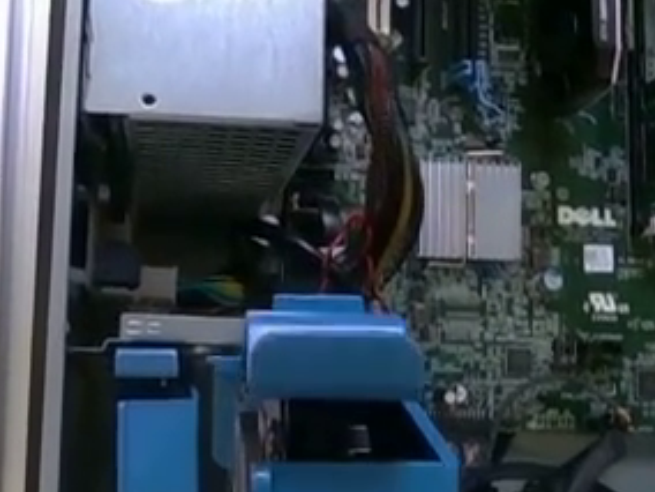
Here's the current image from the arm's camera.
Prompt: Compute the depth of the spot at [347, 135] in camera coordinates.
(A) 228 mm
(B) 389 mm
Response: (B) 389 mm

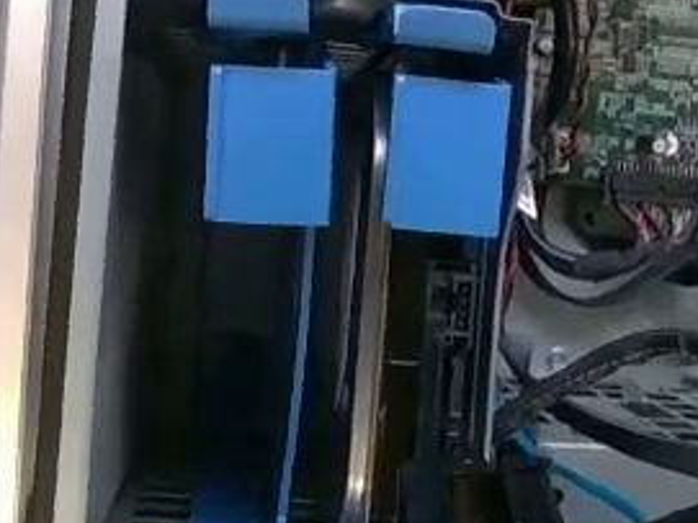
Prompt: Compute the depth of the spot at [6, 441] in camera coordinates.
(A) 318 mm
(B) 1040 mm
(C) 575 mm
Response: (A) 318 mm

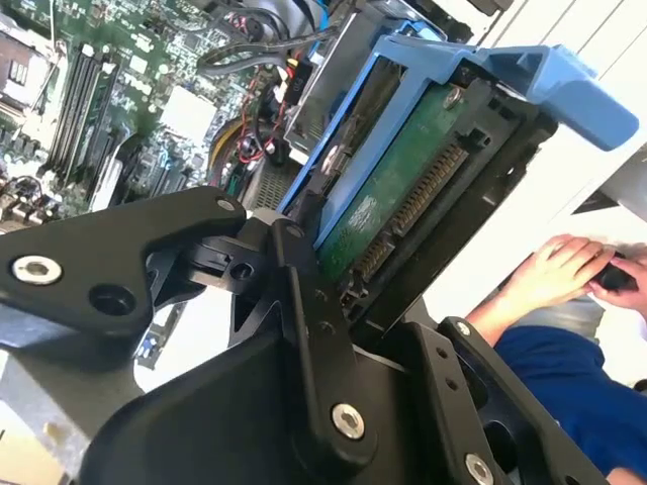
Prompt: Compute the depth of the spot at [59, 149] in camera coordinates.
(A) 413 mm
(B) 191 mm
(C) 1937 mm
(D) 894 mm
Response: (A) 413 mm

